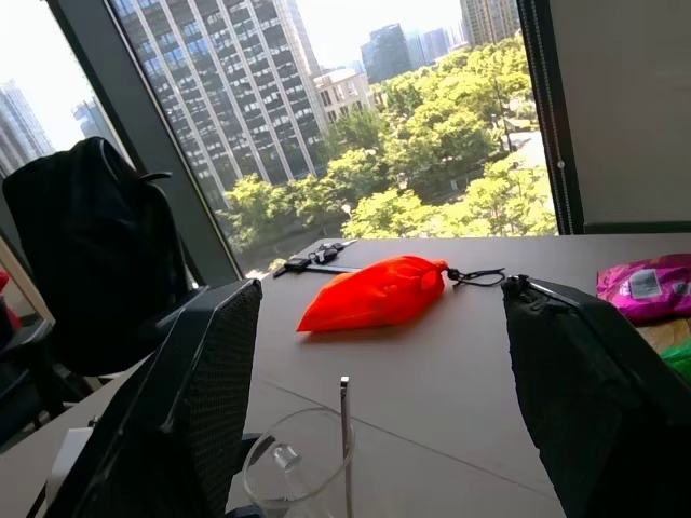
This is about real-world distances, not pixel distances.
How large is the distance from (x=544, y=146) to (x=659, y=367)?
27.22 inches

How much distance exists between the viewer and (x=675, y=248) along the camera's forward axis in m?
0.46

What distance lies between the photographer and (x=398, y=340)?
50.6 cm

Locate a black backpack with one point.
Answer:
(87,248)

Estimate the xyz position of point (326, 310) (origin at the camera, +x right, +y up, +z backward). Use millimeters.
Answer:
(-18, -67, -571)

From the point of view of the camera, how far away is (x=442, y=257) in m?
0.64

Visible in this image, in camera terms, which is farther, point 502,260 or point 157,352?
point 502,260

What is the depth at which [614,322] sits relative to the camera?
0.07 meters

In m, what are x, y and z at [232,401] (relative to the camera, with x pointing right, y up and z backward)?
(-0.020, -0.026, -0.079)

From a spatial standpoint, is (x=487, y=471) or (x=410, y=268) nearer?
(x=487, y=471)

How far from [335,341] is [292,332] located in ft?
0.28

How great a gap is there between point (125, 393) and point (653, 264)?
45.8 centimetres

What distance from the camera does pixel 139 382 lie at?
0.06 m

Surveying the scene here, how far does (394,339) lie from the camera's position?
1.675 ft

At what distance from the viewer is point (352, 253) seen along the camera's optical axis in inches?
31.58

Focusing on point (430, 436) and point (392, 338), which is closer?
point (430, 436)

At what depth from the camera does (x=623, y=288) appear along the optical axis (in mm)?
377

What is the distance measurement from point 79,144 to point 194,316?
1.08 meters
